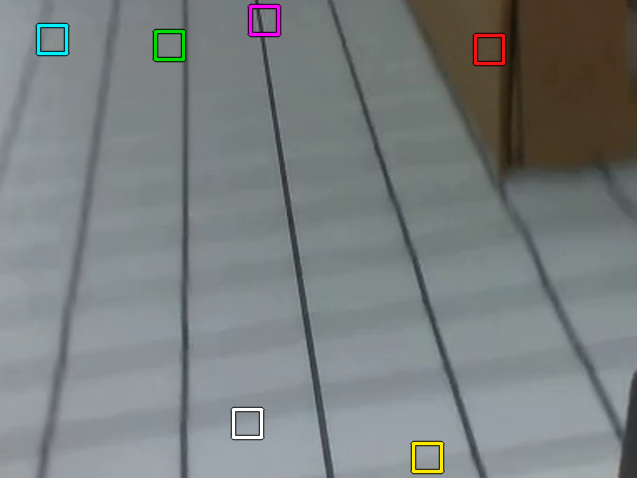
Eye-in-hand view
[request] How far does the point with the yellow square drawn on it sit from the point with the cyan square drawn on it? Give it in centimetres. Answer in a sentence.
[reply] It comes to 42.6 cm.
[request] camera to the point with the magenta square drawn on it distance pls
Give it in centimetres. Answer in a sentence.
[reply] The camera is 64.1 cm from the point with the magenta square drawn on it.
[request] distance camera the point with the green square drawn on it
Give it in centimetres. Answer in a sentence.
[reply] It's about 62.0 cm away.
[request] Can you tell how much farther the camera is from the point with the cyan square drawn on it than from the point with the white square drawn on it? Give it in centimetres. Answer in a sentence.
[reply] I'd say 29.7 cm.
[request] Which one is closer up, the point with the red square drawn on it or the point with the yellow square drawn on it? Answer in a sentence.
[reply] The point with the yellow square drawn on it is in front.
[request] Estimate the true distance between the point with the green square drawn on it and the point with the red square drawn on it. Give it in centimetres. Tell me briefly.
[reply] About 24.3 cm, straight-line.
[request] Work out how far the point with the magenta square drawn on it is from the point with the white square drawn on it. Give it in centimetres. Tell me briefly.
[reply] ~35.6 cm
